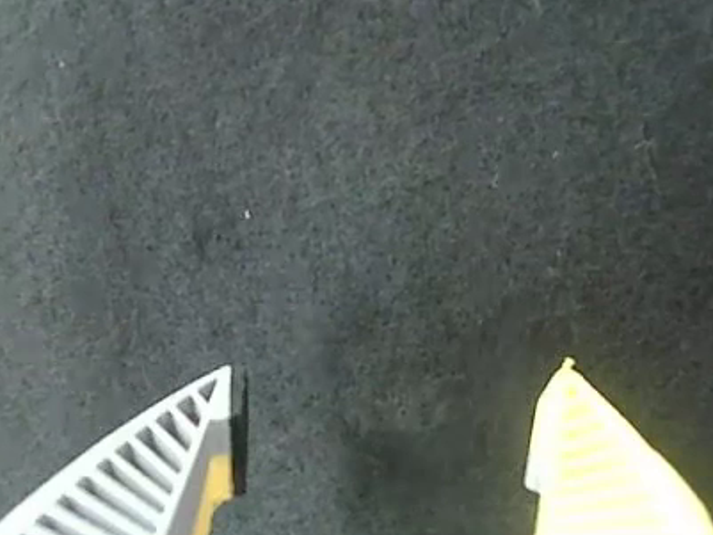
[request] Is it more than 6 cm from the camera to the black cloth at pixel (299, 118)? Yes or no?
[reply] yes
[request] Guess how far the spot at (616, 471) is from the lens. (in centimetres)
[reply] 10.3
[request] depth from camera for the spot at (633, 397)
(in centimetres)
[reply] 12.5
